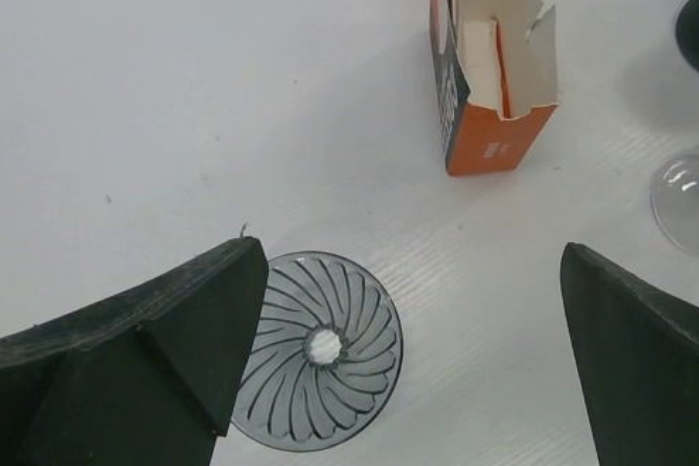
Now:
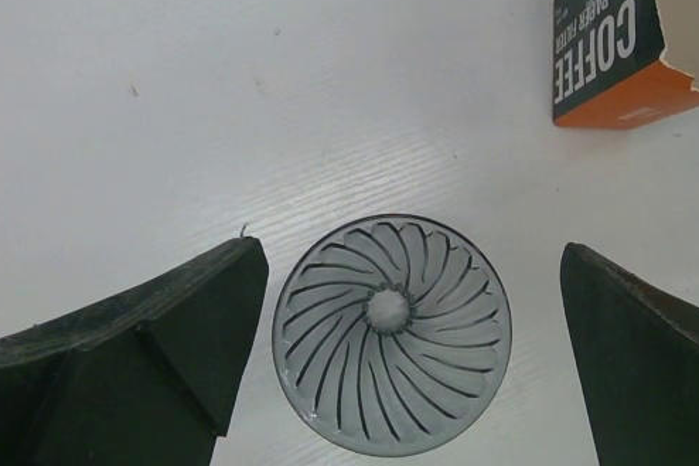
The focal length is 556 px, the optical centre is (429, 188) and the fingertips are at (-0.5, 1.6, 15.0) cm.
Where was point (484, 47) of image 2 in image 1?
[383, 124]
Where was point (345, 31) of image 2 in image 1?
[271, 127]
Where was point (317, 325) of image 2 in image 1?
[251, 354]
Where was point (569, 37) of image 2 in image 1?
[441, 103]
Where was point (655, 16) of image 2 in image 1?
[461, 72]
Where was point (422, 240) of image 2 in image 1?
[345, 278]
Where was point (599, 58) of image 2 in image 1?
[450, 113]
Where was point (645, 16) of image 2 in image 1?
[457, 73]
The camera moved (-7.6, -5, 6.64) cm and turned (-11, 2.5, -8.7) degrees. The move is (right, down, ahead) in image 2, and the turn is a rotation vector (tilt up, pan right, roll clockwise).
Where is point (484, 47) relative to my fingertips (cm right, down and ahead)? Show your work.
Same point in image 1: (383, 124)
Lens distortion: small
Without the rotation = (383, 124) rotated by (11, -2.5, 8.7) degrees = (375, 3)
Parallax in x = 375 − 484 = -109 px
Pixels from centre = 375 − 429 = -54 px
Depth = (focal length × move right − pixels from centre × move ahead) ÷ parallax = (556 × (-7.6) − (-54) × 6.64) ÷ (-109) = (-4225.6 − (-358.56)) ÷ (-109) = -3867.04 ÷ (-109) = 35.5 cm
Right of the camera = (x − centre x) × depth ÷ focal length = (484 − 429) × 35.5 ÷ 556 = 3.5 cm
Down from the camera = (y − centre y) × depth ÷ focal length = (47 − 188) × 35.5 ÷ 556 = -9.0 cm
Offset = (right, down, depth) − fingertips = (3.5, -9.0, 35.5) − (-0.5, 1.6, 15.0) = (4.0, -10.6, 20.5) cm
Is that point where the fingertips would close? no
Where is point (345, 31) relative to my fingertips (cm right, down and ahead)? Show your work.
Same point in image 1: (271, 127)
Lens distortion: small
Without the rotation = (271, 127) rotated by (11, -2.5, 8.7) degrees = (257, -13)
Parallax in x = 257 − 345 = -88 px
Pixels from centre = 257 − 429 = -172 px
Depth = (focal length × move right − pixels from centre × move ahead) ÷ parallax = (556 × (-7.6) − (-172) × 6.64) ÷ (-88) = (-4225.6 − (-1142.08)) ÷ (-88) = -3083.52 ÷ (-88) = 35.0 cm
Right of the camera = (x − centre x) × depth ÷ focal length = (345 − 429) × 35.0 ÷ 556 = -5.3 cm
Down from the camera = (y − centre y) × depth ÷ focal length = (31 − 188) × 35.0 ÷ 556 = -9.9 cm
Offset = (right, down, depth) − fingertips = (-5.3, -9.9, 35.0) − (-0.5, 1.6, 15.0) = (-4.8, -11.5, 20.0) cm
Is that point where the fingertips would close? no
